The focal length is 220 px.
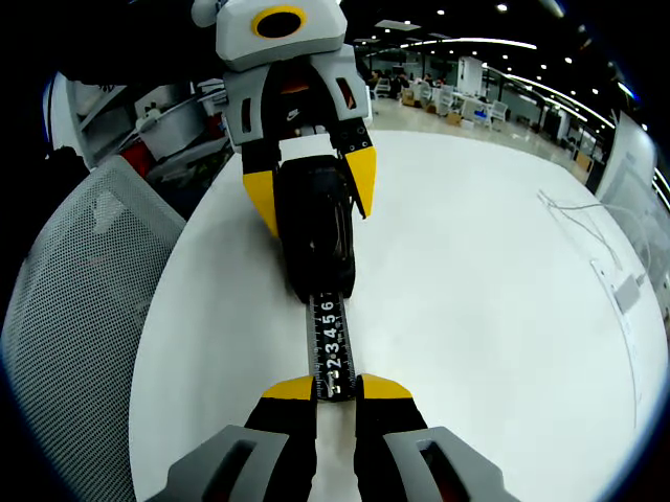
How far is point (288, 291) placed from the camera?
0.549 feet

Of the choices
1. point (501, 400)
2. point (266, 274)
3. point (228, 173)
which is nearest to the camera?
point (501, 400)

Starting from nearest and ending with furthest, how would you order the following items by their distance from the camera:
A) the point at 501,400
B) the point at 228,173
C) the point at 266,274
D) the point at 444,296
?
the point at 501,400
the point at 444,296
the point at 266,274
the point at 228,173

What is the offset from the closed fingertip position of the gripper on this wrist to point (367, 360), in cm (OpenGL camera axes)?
(1.4, 0.3, -0.4)

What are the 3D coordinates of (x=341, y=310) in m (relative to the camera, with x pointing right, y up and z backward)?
(0.002, -0.028, -0.141)

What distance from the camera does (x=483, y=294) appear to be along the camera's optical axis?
147 millimetres

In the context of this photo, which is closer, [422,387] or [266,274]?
[422,387]

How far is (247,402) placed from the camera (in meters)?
0.114

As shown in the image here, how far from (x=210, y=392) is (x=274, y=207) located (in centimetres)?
13.6

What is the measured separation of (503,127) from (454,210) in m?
5.330

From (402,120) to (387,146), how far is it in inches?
137.70

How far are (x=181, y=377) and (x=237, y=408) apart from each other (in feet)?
0.181

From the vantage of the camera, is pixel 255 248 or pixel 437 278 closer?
pixel 437 278

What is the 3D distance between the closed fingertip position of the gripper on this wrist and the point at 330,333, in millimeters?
23

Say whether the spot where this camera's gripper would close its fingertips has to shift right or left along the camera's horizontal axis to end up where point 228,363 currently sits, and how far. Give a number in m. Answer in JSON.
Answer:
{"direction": "left", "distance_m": 0.080}

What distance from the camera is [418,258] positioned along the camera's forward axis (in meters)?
0.176

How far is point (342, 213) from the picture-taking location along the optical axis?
12.7 cm

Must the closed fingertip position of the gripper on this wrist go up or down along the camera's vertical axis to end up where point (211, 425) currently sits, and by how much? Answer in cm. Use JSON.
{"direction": "down", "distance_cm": 4.4}

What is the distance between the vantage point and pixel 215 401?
0.113 m

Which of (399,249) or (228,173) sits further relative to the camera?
(228,173)

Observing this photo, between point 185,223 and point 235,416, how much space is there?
291 millimetres

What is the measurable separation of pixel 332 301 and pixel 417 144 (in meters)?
0.374

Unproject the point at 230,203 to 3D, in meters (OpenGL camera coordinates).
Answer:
(-0.143, 0.083, -0.262)

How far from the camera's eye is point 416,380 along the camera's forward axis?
0.384 ft

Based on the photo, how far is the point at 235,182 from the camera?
0.309 meters

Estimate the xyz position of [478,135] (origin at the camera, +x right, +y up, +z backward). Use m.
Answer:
(2.372, 2.209, -2.705)

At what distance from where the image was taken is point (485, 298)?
145 millimetres
